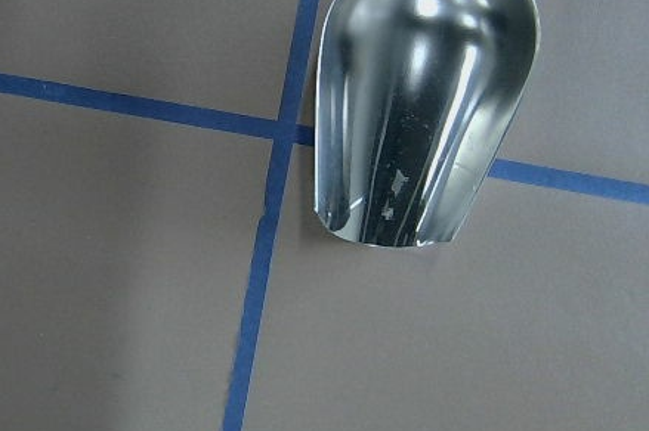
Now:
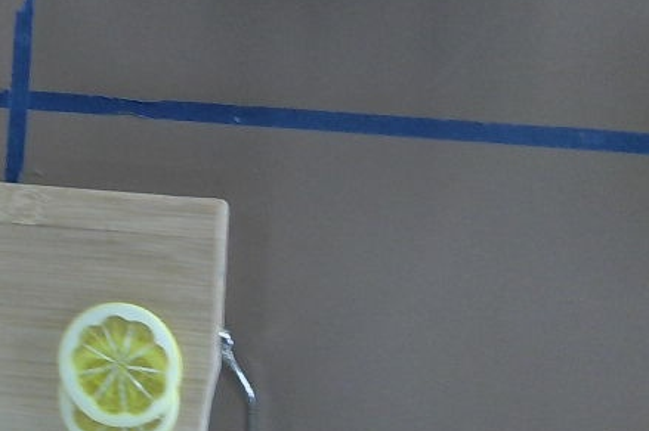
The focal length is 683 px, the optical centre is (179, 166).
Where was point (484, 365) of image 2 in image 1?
out of view
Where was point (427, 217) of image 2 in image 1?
out of view
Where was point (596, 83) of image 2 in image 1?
[63, 41]
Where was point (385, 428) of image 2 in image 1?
out of view
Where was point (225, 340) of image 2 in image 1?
out of view
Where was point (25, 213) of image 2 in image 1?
out of view
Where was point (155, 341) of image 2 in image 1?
out of view
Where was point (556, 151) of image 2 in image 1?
[22, 99]
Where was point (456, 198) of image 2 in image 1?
out of view
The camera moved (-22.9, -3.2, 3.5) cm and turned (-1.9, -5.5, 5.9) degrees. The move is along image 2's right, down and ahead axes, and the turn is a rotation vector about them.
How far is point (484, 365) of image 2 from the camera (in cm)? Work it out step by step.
In image 1: out of view, so can't triangulate
Depth by eye ≈ 33.0 cm
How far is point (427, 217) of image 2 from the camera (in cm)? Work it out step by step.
In image 1: out of view, so can't triangulate
Depth by eye ≈ 33.1 cm
